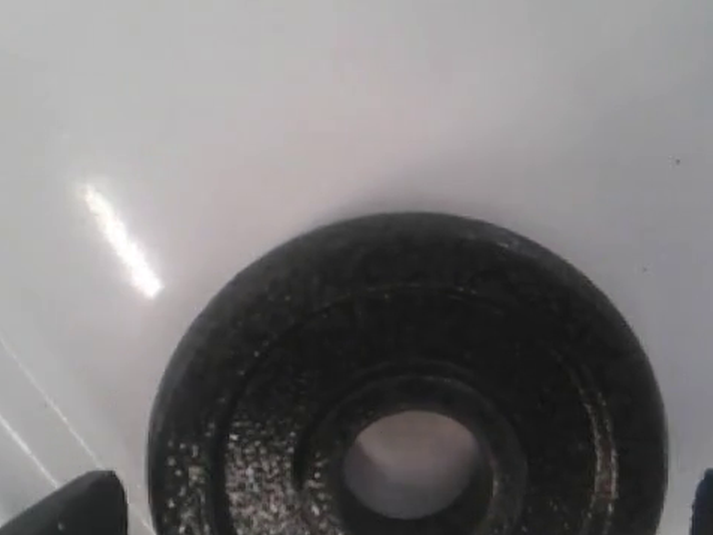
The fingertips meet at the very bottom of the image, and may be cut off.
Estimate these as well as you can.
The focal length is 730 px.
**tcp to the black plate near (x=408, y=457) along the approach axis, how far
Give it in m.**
Around 0.025m forward.

